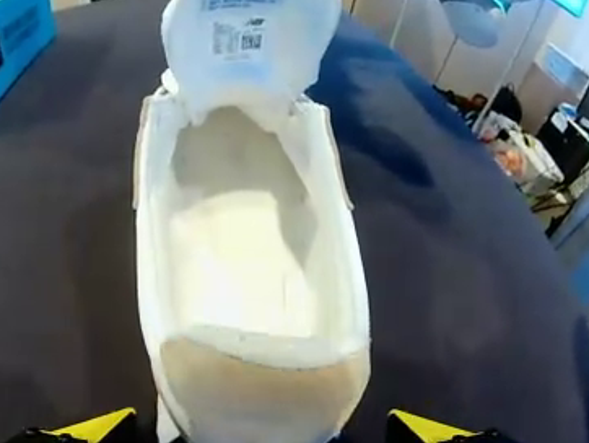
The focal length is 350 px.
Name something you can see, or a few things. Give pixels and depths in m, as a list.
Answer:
- tongue (244,18): 0.132 m

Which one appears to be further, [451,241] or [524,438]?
[451,241]

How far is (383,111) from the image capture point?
40.1 centimetres

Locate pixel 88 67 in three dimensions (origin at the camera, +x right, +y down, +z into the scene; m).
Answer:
(-0.271, -0.228, 0.381)

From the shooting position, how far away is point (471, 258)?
0.268m

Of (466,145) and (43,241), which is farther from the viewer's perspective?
(466,145)

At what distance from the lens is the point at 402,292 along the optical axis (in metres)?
0.229

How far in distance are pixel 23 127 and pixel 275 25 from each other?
1.033 ft

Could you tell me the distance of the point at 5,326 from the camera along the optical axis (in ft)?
0.501

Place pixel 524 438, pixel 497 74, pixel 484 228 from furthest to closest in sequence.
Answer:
pixel 497 74 > pixel 484 228 > pixel 524 438

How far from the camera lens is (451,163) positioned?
1.181 feet

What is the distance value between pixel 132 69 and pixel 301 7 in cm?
34.1

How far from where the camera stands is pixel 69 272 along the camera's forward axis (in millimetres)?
188

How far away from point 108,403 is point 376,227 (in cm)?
22.2

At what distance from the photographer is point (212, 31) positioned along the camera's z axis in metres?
0.130

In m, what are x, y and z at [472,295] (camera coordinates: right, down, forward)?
(0.142, 0.052, 0.242)

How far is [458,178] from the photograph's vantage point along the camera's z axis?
0.342 m

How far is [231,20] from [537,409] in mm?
315
